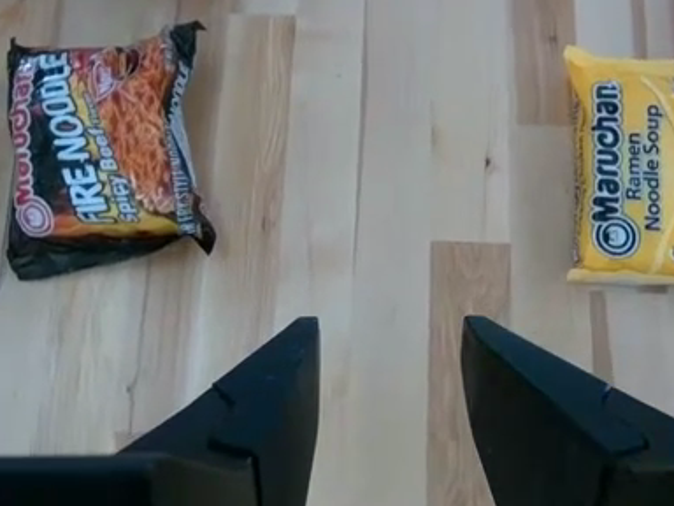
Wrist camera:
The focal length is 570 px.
Depth reading at point (192,101)? 357 millimetres.
I'd like the distance from the camera to point (218,190). 344 millimetres.
Give an estimate of the distance between point (309,109) and point (534,325). 186 millimetres.
Report the depth value at point (362,364). 319 millimetres.
Find the distance between point (244,267) and the camera. 333 millimetres.
Let me know the depth of point (534,325). 320 millimetres.
Work out how far point (218,190) is from point (192,101). 63 millimetres.
